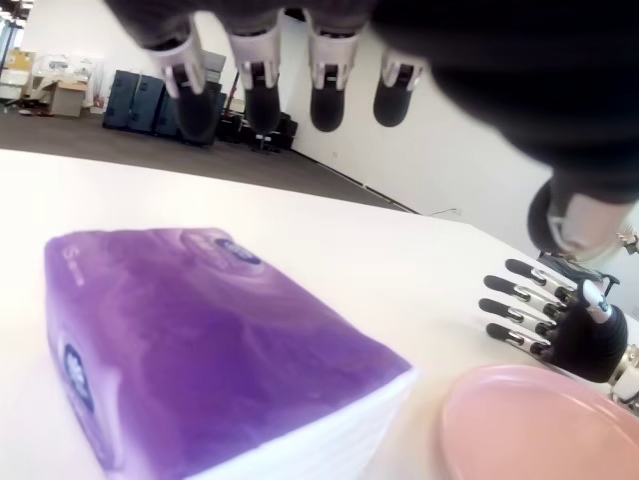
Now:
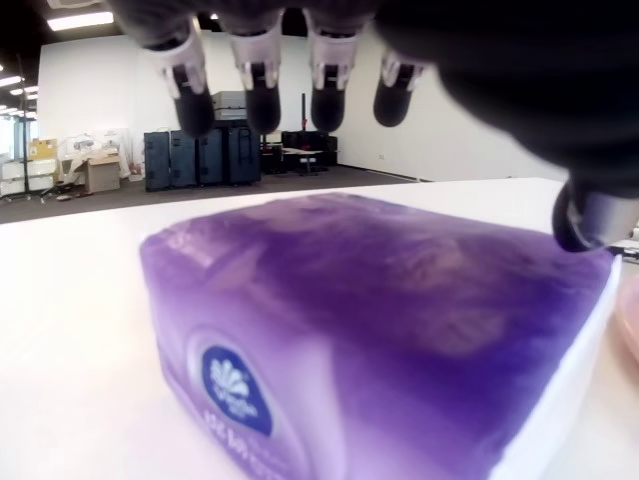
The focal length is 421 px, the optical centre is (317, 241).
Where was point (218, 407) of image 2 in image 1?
[70, 382]
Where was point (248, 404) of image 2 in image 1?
[83, 389]
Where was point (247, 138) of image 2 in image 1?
[211, 101]
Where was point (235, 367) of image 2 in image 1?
[78, 363]
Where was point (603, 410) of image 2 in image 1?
out of view
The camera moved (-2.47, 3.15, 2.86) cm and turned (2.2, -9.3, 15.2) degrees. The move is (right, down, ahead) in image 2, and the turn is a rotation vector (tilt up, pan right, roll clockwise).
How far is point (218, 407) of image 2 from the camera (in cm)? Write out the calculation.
In image 1: (70, 382)
Lens distortion: too large to triangulate
Depth by eye ≈ 9.9 cm
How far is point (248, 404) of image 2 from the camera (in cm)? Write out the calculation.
In image 1: (83, 389)
Lens distortion: too large to triangulate
Depth by eye ≈ 8.5 cm
